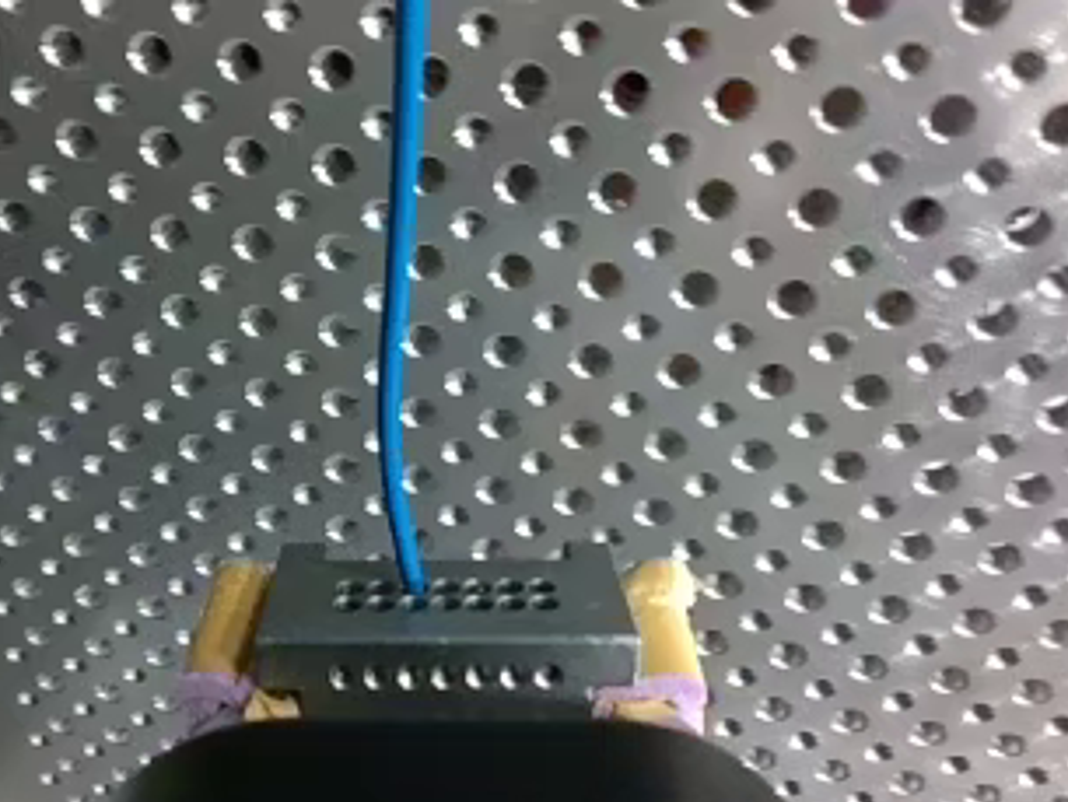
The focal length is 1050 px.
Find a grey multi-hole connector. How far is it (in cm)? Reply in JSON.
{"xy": [498, 646], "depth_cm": 11.2}
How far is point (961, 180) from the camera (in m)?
0.20
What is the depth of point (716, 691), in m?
0.29
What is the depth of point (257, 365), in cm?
26.0
